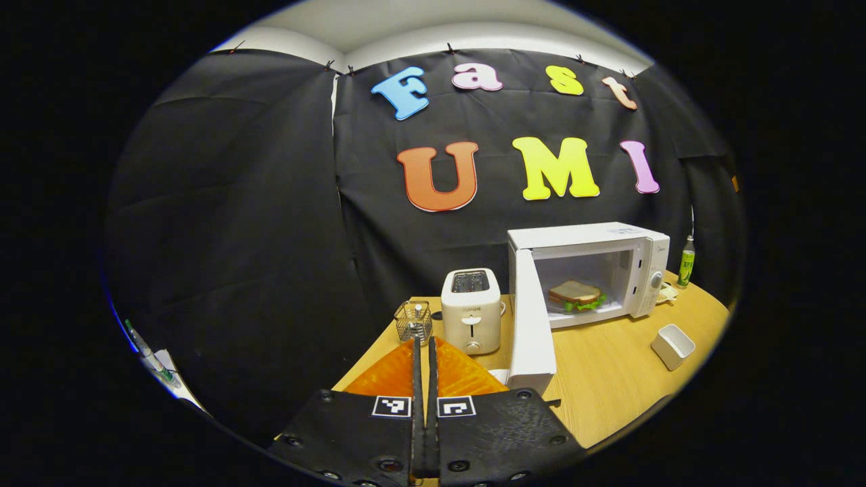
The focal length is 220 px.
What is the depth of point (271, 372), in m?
0.463
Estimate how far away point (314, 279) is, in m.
0.674
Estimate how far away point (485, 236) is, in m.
0.749
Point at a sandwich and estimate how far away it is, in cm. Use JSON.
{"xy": [574, 294], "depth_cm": 43.4}
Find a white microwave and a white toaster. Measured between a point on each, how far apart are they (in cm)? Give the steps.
White microwave: at (588, 238), depth ≈ 37.2 cm
White toaster: at (470, 311), depth ≈ 37.8 cm
Gap across the image ≈ 30.7 cm
Depth gap = 37.8 − 37.2 = 0.6 cm
Distance = √(gap across the image² + depth gap²) = √(30.7² + 0.6²) = 30.7 cm
